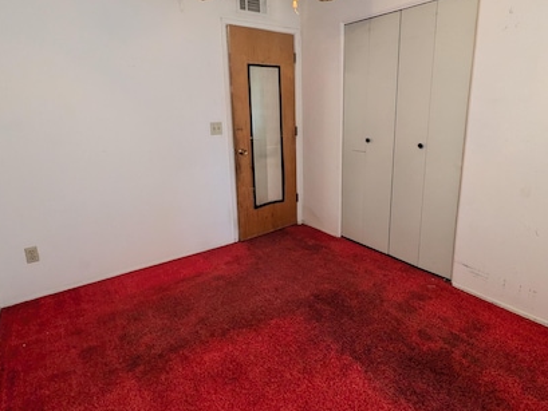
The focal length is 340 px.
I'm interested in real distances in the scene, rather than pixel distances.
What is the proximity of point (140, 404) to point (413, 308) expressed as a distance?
65.4 inches

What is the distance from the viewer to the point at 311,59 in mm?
3179

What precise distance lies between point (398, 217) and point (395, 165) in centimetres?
44

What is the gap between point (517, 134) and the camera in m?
1.93

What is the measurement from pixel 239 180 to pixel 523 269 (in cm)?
230

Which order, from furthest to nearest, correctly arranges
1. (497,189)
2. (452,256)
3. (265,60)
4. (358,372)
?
(265,60)
(452,256)
(497,189)
(358,372)

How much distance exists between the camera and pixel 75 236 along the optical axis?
2549 millimetres

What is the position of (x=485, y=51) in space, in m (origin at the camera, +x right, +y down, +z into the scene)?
(1.32, -0.96, 1.96)

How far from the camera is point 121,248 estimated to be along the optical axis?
9.06 ft

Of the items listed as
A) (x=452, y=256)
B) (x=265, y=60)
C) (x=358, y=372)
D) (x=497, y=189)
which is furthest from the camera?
(x=265, y=60)

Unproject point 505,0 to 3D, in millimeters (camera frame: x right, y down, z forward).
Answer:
(1353, -1198, 1820)

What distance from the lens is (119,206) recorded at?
2673 millimetres

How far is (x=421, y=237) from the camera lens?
267 cm

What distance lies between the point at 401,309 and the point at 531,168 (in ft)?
3.87

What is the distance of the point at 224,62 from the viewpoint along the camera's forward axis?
2851 mm

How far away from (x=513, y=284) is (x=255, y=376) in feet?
5.64

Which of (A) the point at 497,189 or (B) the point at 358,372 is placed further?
(A) the point at 497,189

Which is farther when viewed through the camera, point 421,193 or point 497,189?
point 421,193

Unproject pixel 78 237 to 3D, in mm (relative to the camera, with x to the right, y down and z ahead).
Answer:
(-1422, 222, 2563)

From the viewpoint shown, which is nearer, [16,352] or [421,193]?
[16,352]

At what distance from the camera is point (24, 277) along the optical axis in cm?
244

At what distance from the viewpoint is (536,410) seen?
149 cm

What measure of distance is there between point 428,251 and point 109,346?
2.29 m
